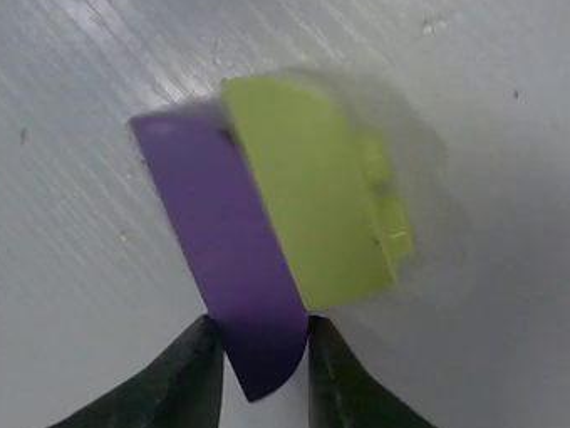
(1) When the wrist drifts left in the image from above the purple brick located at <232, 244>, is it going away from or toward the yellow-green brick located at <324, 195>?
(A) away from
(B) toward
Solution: A
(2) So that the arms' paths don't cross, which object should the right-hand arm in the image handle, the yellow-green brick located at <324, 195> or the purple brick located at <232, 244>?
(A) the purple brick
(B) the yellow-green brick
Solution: B
